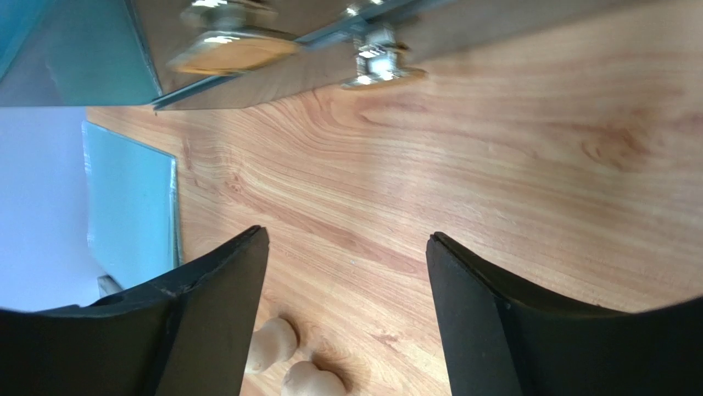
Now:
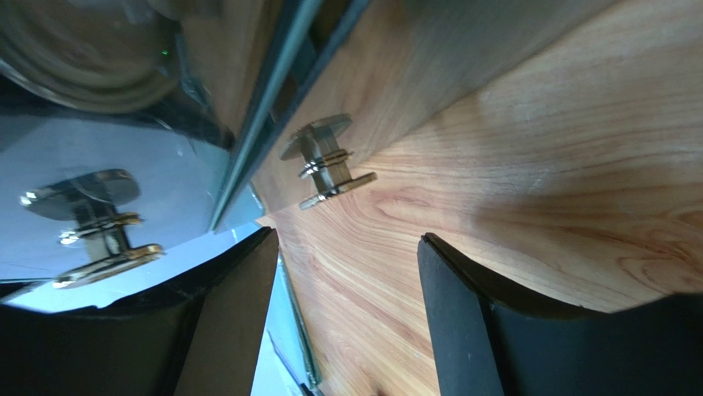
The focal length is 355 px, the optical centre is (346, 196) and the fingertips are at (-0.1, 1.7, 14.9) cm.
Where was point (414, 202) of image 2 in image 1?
[410, 107]
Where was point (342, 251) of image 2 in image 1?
[288, 164]
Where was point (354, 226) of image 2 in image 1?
[318, 136]
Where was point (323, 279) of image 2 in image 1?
[243, 200]
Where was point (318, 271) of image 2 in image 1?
[238, 192]
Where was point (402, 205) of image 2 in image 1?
[393, 111]
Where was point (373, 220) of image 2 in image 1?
[349, 128]
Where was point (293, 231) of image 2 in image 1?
[212, 149]
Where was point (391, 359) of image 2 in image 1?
[314, 273]
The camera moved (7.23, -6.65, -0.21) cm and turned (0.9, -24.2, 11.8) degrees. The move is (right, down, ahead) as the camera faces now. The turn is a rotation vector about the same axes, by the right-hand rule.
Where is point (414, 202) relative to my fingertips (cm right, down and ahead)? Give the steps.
Match in image 1: (410, 107)
Lens distortion: small
Corrected for the turn = (410, 107) rotated by (-0.9, 24.2, -11.8) degrees = (562, 67)
Parallax in x = 562 - 414 = 148 px
Pixels from centre = 562 - 346 = 216 px
Depth = (focal length × move right - pixels from centre × move ahead) / parallax = (355 × 7.23 - 216 × (-0.21)) / 148 = (2566.65 - (-45.36)) / 148 = 2612.01 / 148 = 17.6 cm
Right of the camera = (x - centre x) × depth / focal length = (414 - 346) × 17.6 / 355 = 3.4 cm
Down from the camera = (y - centre y) × depth / focal length = (202 - 196) × 17.6 / 355 = 0.3 cm
From the fingertips = (right, down, depth) - fingertips = (3.4, 0.3, 17.6) - (-0.1, 1.7, 14.9) = (3.5, -1.4, 2.7) cm
Between the fingers? no
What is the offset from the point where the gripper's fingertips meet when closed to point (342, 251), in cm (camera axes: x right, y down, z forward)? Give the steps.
Match in image 1: (288, 164)
Lens distortion: small
Corrected for the turn = (288, 164) rotated by (-0.9, 24.2, -11.8) degrees = (435, 166)
Parallax in x = 435 - 342 = 93 px
Pixels from centre = 435 - 346 = 89 px
Depth = (focal length × move right - pixels from centre × move ahead) / parallax = (355 × 7.23 - 89 × (-0.21)) / 93 = (2566.65 - (-18.69)) / 93 = 2585.34 / 93 = 27.8 cm
Right of the camera = (x - centre x) × depth / focal length = (342 - 346) × 27.8 / 355 = -0.3 cm
Down from the camera = (y - centre y) × depth / focal length = (251 - 196) × 27.8 / 355 = 4.3 cm
From the fingertips = (right, down, depth) - fingertips = (-0.3, 4.3, 27.8) - (-0.1, 1.7, 14.9) = (-0.2, 2.6, 12.9) cm
Between the fingers? no
